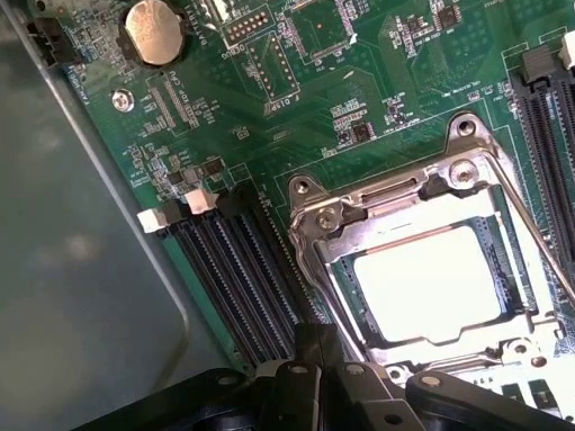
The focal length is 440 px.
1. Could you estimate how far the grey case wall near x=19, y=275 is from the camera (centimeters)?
11.8
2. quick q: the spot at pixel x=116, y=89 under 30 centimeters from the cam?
yep
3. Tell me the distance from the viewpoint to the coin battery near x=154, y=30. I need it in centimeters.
13.8
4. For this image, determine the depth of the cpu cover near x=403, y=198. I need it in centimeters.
14.4
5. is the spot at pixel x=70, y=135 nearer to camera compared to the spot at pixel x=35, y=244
nope
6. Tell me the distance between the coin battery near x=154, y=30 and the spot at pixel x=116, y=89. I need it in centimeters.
2.8
